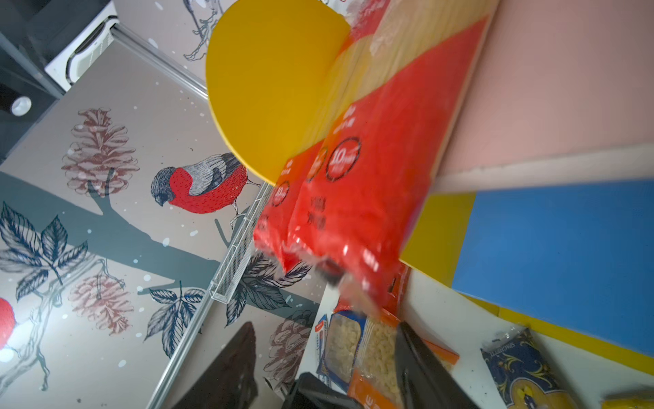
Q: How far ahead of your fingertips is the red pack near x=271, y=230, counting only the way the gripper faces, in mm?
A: 80 mm.
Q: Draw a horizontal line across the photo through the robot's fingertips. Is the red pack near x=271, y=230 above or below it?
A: Above.
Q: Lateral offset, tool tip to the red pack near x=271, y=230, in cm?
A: Left by 3.8 cm.
